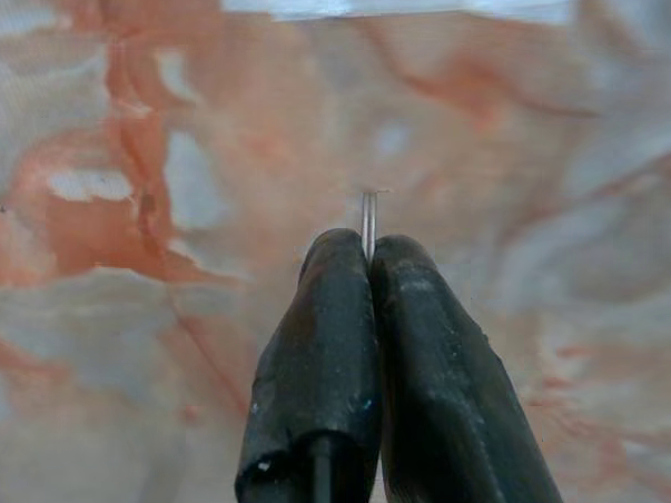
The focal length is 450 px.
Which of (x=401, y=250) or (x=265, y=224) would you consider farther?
(x=265, y=224)

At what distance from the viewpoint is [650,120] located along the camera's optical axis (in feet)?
0.628

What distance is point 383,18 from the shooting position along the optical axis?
0.148 m

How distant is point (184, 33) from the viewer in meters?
0.141

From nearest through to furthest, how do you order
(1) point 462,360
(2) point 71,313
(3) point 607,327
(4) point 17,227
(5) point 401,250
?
(1) point 462,360, (5) point 401,250, (4) point 17,227, (2) point 71,313, (3) point 607,327

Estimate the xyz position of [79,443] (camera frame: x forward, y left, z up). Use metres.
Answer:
(0.231, 0.133, -0.099)

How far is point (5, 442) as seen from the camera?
22.1 cm

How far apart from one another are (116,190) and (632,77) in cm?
20.7

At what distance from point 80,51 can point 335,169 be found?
0.095m

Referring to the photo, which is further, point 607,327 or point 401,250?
point 607,327

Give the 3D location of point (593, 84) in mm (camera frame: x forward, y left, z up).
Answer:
(177, -102, 67)

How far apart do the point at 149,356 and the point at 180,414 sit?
0.043 m

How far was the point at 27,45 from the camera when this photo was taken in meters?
0.135

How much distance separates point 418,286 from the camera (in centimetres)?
7.1

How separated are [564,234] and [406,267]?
172 mm

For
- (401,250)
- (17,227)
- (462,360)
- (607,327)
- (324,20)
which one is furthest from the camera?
(607,327)

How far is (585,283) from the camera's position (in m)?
0.238

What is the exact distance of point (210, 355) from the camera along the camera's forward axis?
216 mm

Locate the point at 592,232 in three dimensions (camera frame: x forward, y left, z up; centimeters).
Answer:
(21.9, -12.5, 1.0)

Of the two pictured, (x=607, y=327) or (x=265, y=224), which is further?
(x=607, y=327)

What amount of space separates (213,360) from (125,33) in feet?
0.477

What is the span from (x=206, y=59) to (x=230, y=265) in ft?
0.273

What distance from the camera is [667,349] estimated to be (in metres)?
0.286
